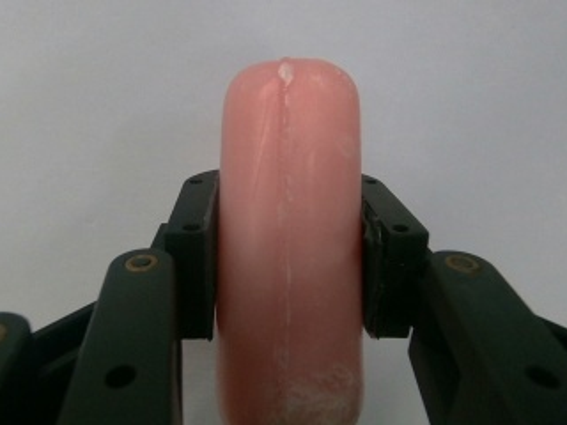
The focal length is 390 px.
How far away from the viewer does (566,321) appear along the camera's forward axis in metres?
0.14

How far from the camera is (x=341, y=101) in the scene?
0.09m

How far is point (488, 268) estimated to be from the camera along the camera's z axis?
0.08 metres

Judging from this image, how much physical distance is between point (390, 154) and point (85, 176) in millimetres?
103

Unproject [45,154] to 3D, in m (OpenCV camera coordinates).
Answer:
(-0.079, -0.019, 0.122)

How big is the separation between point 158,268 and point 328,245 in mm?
35

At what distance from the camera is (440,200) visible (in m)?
0.14

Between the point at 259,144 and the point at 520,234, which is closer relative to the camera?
the point at 259,144

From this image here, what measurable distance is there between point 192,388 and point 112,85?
104 mm

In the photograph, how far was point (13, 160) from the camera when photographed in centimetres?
12.0

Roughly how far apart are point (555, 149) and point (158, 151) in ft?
0.46

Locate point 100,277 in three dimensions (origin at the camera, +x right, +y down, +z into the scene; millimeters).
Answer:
(-59, 21, 120)

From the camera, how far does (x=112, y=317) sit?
6.0 cm

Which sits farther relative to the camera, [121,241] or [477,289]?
[121,241]

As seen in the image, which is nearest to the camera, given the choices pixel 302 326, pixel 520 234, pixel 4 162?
pixel 302 326

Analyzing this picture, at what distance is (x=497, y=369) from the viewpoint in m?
0.05

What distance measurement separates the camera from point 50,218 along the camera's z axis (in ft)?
0.39

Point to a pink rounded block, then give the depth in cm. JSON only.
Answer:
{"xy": [287, 239], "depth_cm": 8.1}
